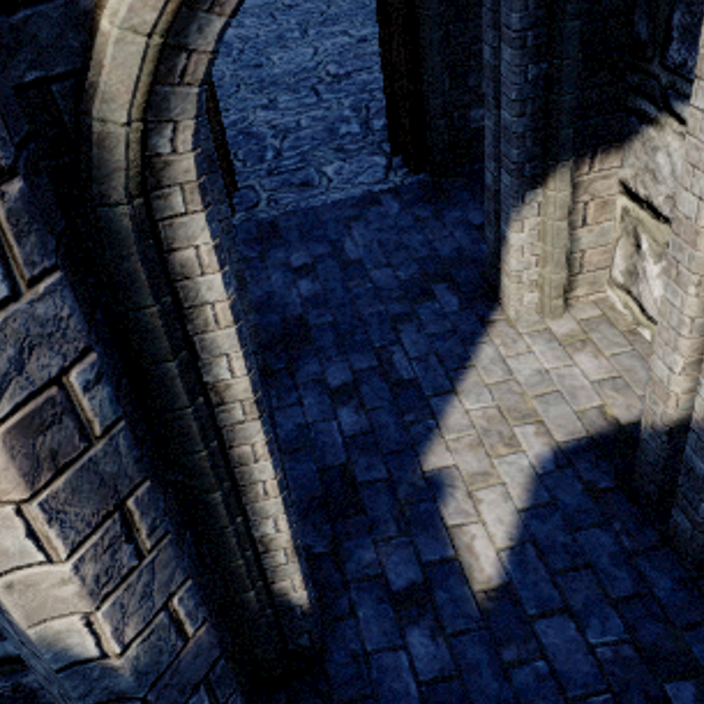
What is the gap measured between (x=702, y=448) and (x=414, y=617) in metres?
1.44

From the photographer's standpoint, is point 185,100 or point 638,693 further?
point 638,693

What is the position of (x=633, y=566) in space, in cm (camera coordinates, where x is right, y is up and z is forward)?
(127, -98, 367)

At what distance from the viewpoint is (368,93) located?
8.59 m

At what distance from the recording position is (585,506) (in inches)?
155

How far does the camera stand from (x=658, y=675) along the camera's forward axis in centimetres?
329

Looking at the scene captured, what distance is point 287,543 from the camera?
2906 millimetres

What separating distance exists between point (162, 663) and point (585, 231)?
365cm

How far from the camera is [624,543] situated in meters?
3.77

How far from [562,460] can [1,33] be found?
3485 mm

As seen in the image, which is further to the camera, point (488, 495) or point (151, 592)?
point (488, 495)

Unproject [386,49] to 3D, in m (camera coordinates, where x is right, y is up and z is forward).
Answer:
(0.28, 2.70, 6.53)

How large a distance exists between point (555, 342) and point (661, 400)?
1.43 m

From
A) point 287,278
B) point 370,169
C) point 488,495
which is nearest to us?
point 488,495

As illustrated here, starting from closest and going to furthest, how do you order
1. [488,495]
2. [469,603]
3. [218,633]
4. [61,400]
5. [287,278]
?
1. [61,400]
2. [218,633]
3. [469,603]
4. [488,495]
5. [287,278]

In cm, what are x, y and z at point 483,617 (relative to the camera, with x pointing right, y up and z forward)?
(57, -120, 354)

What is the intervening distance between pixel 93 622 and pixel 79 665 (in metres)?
0.25

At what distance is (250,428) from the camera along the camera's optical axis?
8.17ft

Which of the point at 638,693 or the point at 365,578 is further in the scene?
the point at 365,578

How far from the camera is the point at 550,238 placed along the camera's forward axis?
4708mm

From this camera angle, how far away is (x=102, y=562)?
6.64 feet

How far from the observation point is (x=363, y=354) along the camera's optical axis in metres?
5.03

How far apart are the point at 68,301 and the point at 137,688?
1.35 metres
